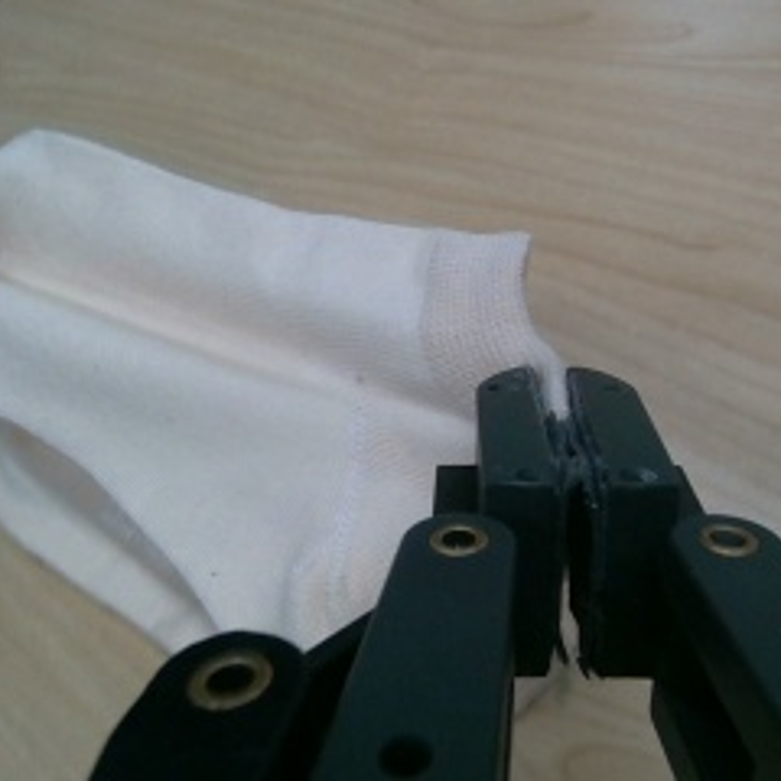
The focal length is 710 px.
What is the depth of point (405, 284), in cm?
13.6
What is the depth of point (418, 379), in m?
0.126
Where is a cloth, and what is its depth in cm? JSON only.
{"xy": [219, 353], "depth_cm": 14.6}
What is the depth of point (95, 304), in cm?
16.2
